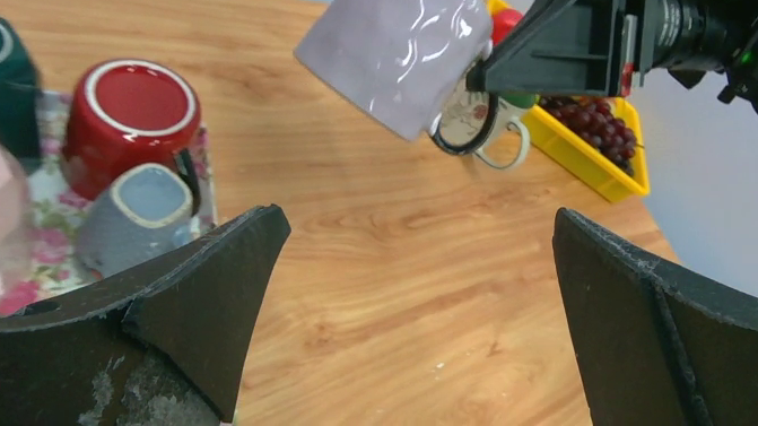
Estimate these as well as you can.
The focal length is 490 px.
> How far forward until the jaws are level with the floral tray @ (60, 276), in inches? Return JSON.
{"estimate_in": 2.6}
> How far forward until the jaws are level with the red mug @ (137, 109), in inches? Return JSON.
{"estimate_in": 6.3}
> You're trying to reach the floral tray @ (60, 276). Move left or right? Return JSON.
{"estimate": "left"}
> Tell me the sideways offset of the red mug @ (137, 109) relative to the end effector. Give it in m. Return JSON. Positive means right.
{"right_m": -0.195}
